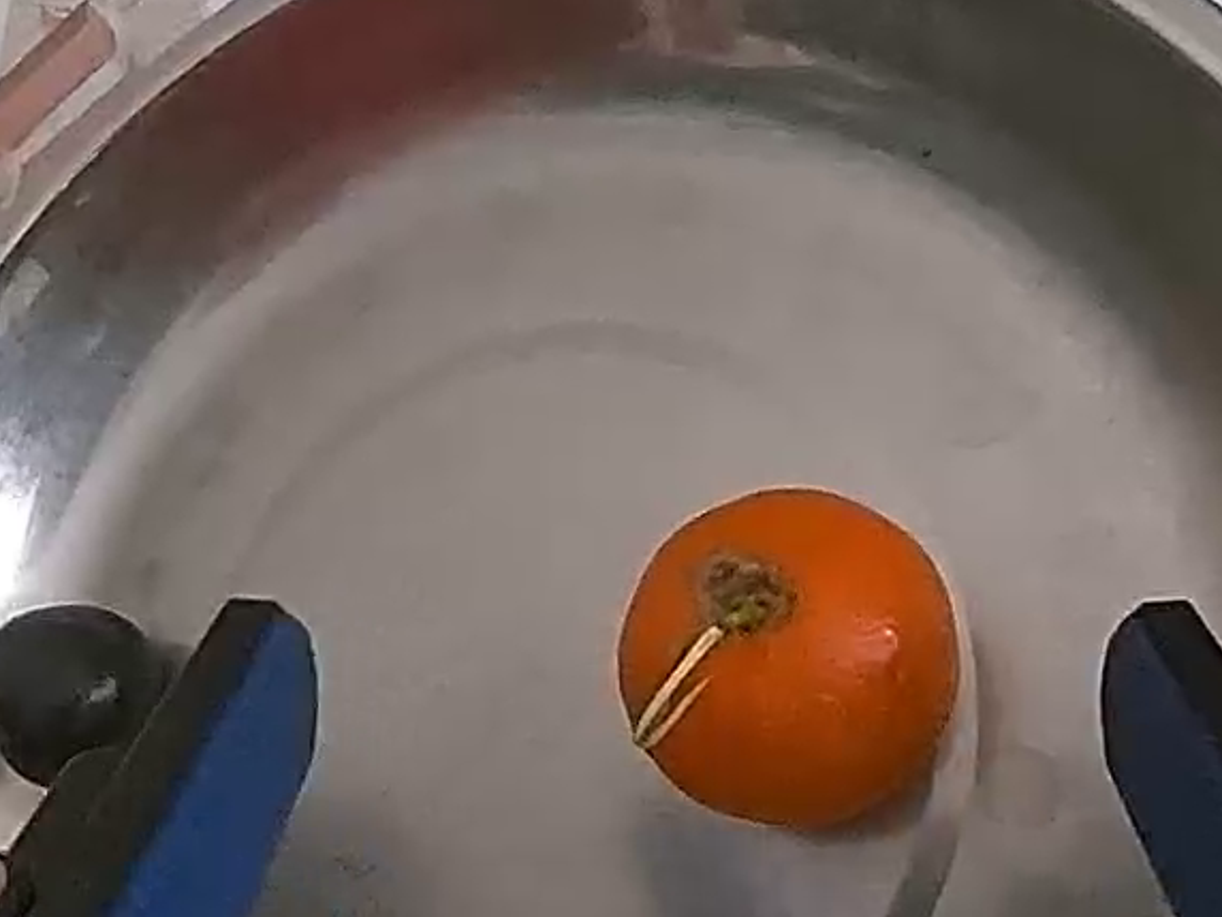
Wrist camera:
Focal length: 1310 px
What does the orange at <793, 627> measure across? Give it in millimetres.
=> about 36 mm
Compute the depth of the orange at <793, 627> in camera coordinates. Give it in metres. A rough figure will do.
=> about 0.13 m
